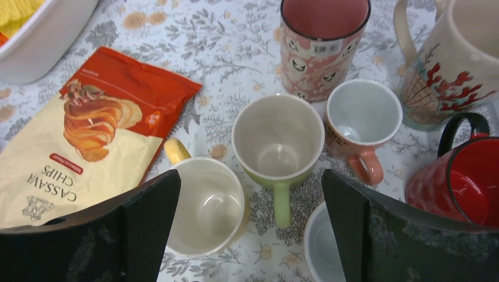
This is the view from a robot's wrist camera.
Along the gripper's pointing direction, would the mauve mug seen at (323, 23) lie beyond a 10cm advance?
Yes.
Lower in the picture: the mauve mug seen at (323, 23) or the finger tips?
The finger tips are lower in the picture.
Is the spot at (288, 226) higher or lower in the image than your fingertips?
The spot at (288, 226) is lower in the image.
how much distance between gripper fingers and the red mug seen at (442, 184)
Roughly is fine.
The gap is 18cm.
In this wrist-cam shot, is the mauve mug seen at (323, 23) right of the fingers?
Yes.
